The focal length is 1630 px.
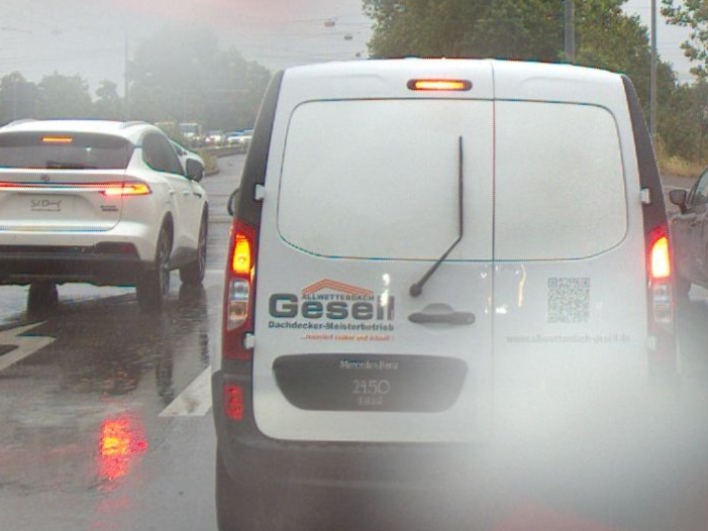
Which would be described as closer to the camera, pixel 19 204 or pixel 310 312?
pixel 310 312

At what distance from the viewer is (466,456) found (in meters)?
5.79

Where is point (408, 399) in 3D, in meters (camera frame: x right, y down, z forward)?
(0.19, 0.44, 5.72)

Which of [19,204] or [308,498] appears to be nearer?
[308,498]

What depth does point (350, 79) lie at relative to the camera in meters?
5.80

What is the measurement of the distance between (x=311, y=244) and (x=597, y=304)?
104 centimetres

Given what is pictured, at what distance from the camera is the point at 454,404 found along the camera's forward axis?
5.72 m

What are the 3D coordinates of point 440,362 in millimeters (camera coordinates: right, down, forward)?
(306, 325, 5776)

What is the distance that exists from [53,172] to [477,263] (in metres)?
9.15

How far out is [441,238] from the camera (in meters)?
5.77

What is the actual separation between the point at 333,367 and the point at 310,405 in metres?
0.17

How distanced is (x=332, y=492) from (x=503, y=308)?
85 centimetres

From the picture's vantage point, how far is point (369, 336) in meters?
5.77

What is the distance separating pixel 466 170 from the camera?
5755mm

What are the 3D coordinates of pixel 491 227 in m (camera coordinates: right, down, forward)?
(0.48, -0.13, 5.72)

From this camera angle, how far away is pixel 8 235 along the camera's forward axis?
14.4 meters

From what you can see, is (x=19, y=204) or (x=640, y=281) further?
(x=19, y=204)

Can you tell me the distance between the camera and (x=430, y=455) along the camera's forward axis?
5.77m

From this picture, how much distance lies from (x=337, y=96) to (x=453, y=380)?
1.04 metres

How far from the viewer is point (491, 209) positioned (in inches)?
226

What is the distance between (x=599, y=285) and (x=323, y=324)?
982 millimetres
